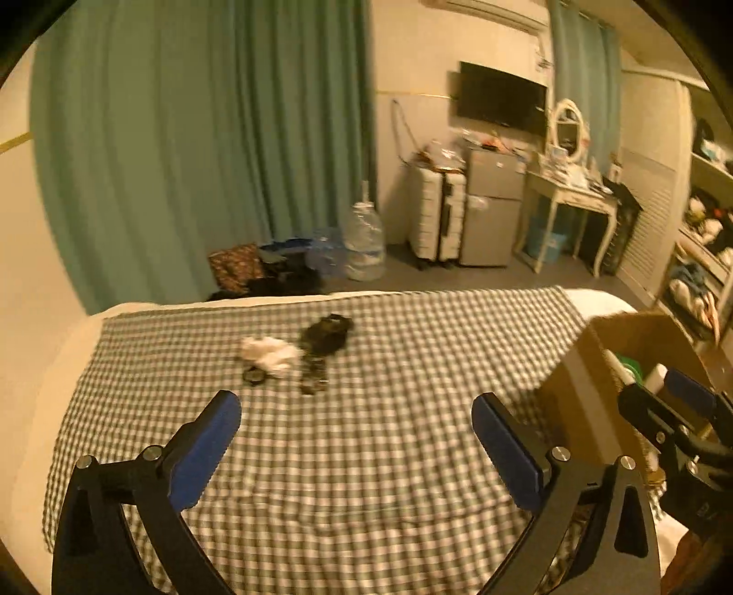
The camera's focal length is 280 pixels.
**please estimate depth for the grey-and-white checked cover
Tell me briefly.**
11.4 inches from the camera.

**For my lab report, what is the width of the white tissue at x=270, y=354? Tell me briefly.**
2.1 inches, roughly.

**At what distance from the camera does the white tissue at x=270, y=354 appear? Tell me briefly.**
Its depth is about 16.5 inches.

